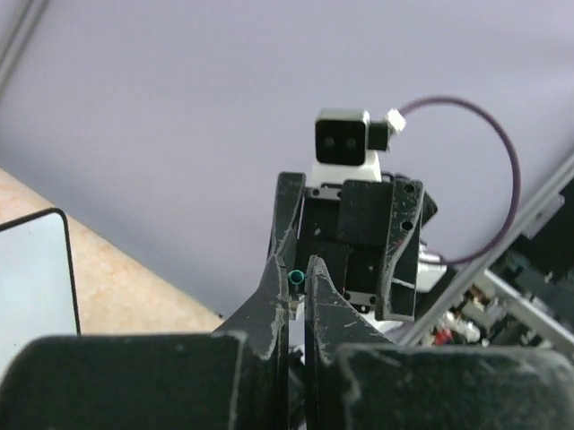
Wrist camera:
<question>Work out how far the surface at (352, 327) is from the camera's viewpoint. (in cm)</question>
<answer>8.0</answer>
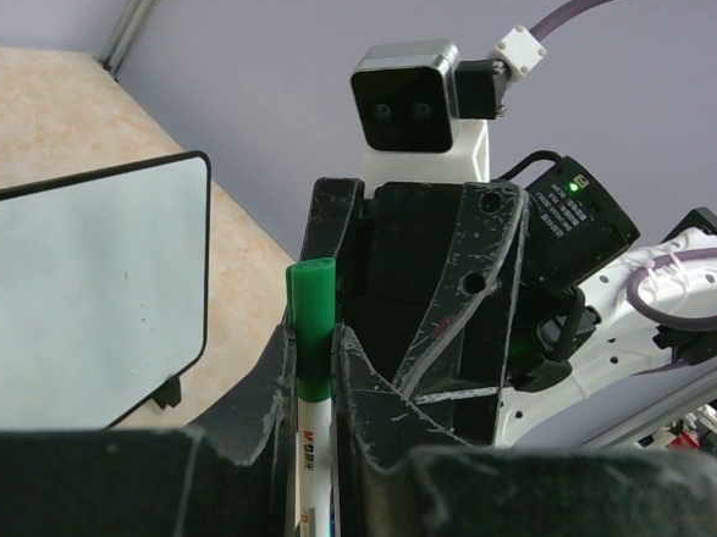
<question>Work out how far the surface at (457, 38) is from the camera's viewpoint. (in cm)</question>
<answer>73.6</answer>
